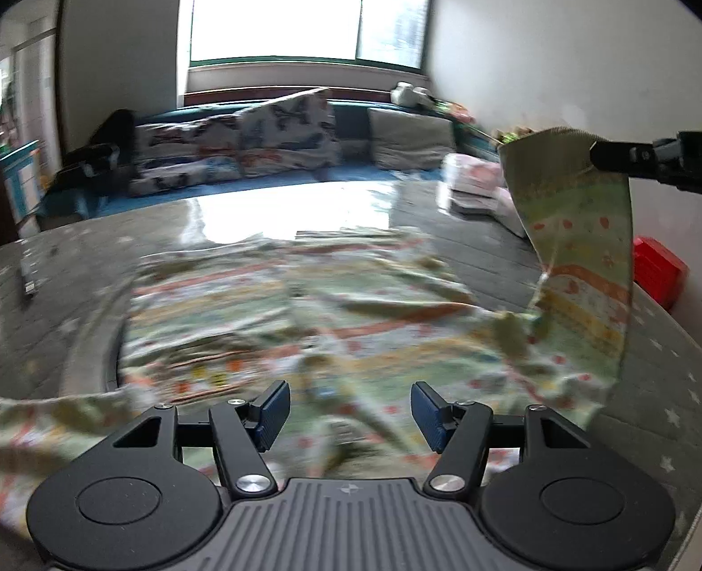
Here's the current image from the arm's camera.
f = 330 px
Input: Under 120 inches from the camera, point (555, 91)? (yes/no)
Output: Yes
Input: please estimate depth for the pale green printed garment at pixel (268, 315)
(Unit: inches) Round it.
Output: 11 inches
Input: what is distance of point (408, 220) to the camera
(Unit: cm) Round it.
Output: 47 centimetres
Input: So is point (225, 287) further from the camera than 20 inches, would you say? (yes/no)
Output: No
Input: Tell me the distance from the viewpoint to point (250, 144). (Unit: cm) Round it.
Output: 163 centimetres
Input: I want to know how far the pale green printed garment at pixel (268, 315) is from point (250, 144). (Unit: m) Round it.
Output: 1.63 metres
